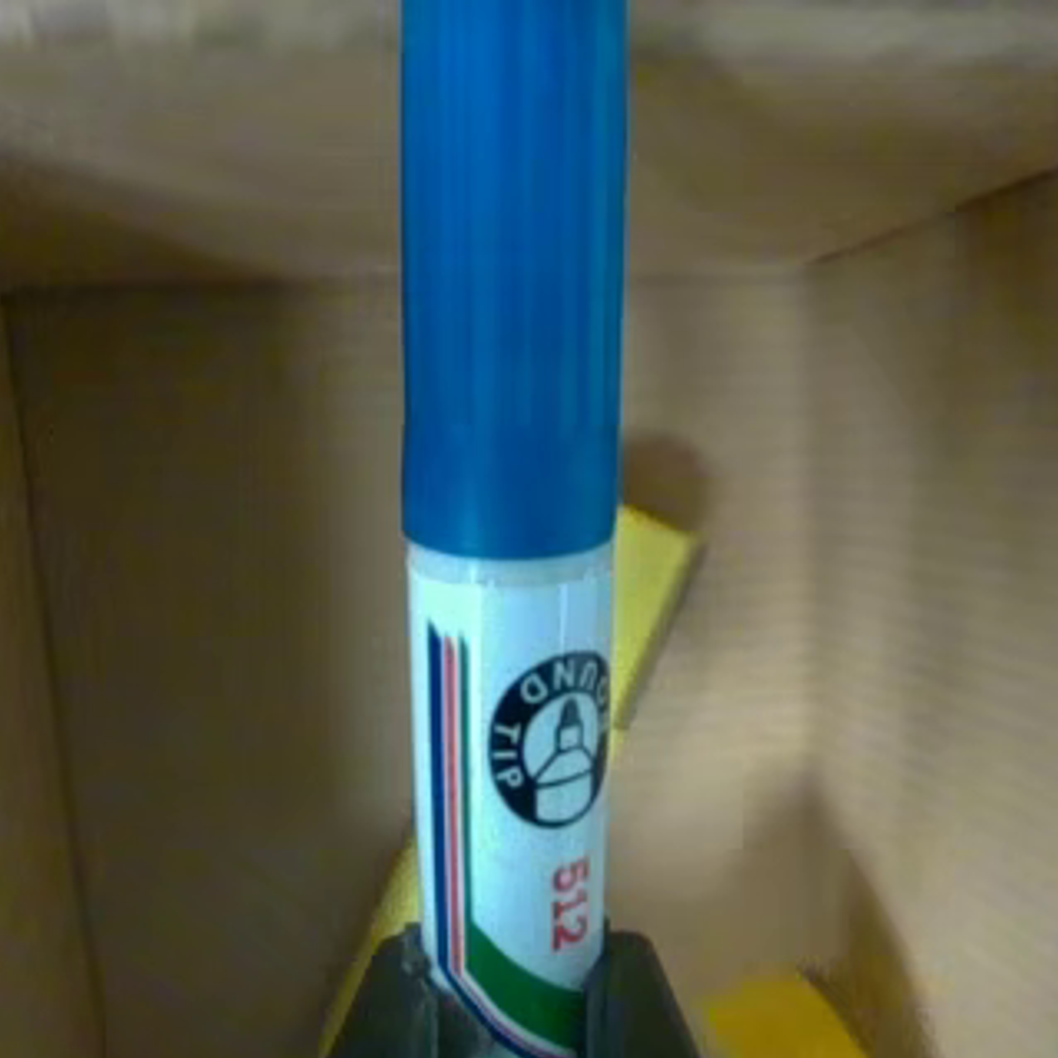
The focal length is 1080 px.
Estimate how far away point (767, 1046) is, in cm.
17.3
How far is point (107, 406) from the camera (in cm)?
16.8
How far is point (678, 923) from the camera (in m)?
0.200
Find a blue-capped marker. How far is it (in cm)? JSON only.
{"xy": [512, 87], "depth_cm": 6.4}
